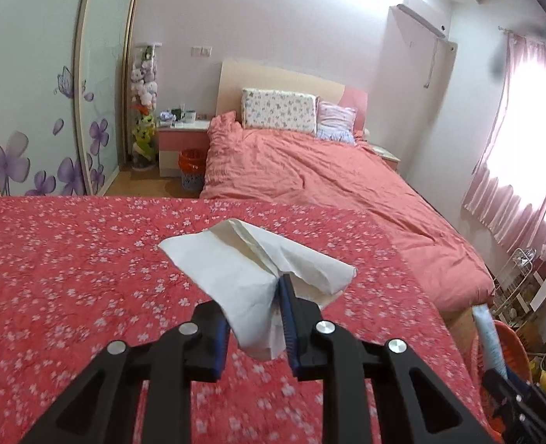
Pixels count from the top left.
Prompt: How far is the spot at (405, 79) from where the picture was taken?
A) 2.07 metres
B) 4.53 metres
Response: A

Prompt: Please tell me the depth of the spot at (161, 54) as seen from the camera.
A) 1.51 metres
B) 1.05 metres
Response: A

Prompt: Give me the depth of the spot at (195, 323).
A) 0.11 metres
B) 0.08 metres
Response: B

